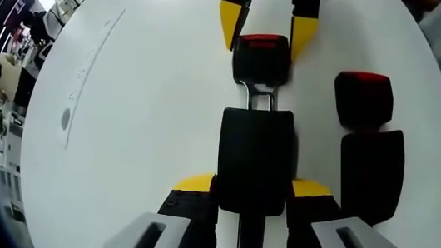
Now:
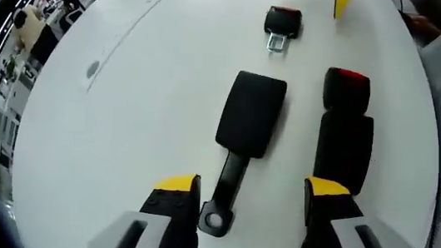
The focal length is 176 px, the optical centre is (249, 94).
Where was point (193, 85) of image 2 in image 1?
[173, 127]
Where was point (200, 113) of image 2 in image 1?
[190, 164]
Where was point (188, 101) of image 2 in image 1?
[172, 150]
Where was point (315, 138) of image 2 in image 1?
[337, 165]
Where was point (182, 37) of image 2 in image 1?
[148, 62]
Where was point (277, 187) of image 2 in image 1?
hidden
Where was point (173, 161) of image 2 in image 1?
hidden
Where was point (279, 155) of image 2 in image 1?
hidden
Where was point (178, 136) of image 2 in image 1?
hidden
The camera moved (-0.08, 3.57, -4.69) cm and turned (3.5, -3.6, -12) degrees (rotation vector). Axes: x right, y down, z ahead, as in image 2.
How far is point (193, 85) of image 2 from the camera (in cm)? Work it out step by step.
Match in image 1: (173, 127)
Lens distortion: too large to triangulate
Estimated depth ≈ 19.8 cm
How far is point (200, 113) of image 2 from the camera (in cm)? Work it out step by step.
Match in image 1: (190, 164)
Lens distortion: too large to triangulate
Estimated depth ≈ 18.0 cm
